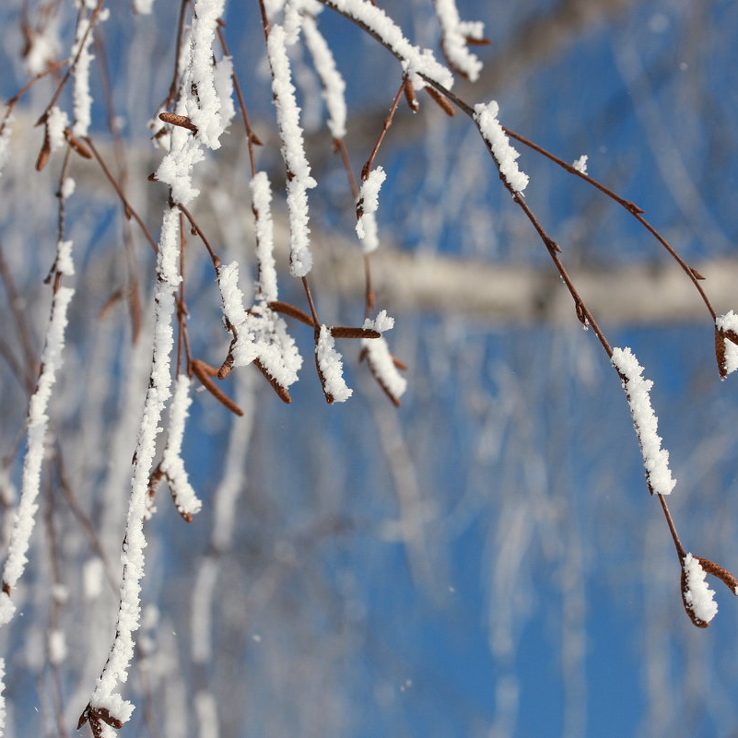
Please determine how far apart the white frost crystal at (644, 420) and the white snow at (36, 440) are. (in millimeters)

328 millimeters

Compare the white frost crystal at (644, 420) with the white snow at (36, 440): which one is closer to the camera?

the white frost crystal

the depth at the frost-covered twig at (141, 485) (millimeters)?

648 millimeters

